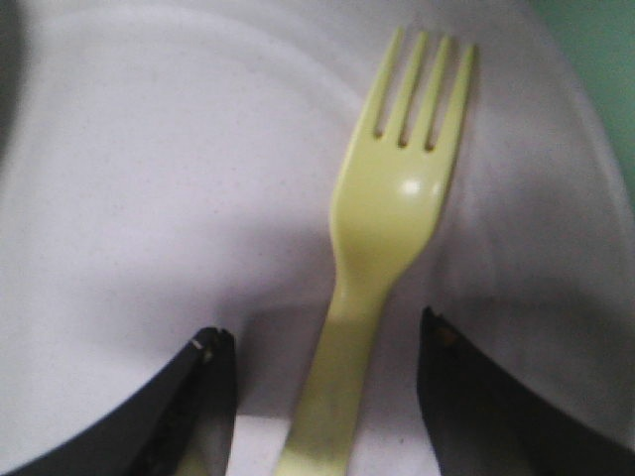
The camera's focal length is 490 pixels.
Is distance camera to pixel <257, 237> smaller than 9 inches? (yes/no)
Yes.
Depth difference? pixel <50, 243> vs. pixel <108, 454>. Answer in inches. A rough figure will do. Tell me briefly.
Roughly 3 inches.
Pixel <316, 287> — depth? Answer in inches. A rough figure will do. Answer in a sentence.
The camera is 5 inches from pixel <316, 287>.
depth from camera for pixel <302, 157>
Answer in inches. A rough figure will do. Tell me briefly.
About 5 inches.
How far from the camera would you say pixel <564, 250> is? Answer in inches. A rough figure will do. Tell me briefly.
Roughly 5 inches from the viewpoint.
